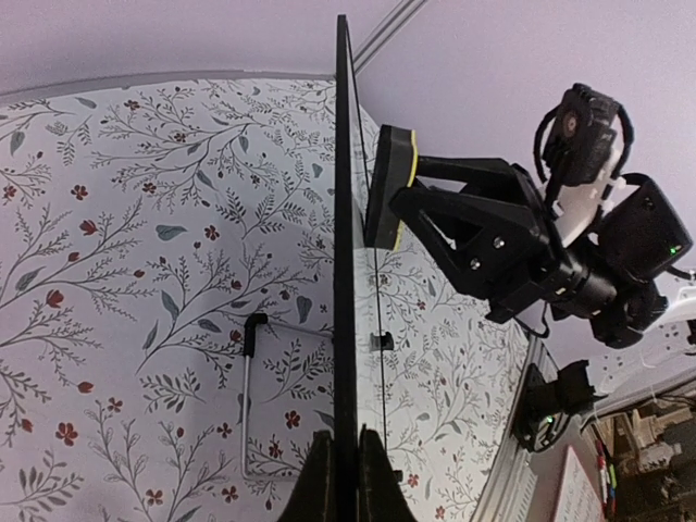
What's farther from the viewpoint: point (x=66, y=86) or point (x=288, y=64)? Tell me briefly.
When point (x=66, y=86) and point (x=288, y=64) are compared by camera distance, the farther is point (x=288, y=64).
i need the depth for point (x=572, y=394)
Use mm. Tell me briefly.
From the lens, point (x=572, y=394) is about 510 millimetres away.
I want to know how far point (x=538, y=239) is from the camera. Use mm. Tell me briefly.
The z-distance from the camera to point (x=538, y=239) is 185 millimetres.
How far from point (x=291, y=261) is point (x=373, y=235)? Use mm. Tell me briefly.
A straight line from point (x=373, y=235) to point (x=291, y=261) would be 217 millimetres long.
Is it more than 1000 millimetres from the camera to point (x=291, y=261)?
no
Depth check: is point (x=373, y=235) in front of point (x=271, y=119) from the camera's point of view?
yes
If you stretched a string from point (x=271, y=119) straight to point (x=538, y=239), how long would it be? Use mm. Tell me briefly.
A straight line from point (x=271, y=119) to point (x=538, y=239) would be 445 millimetres long.
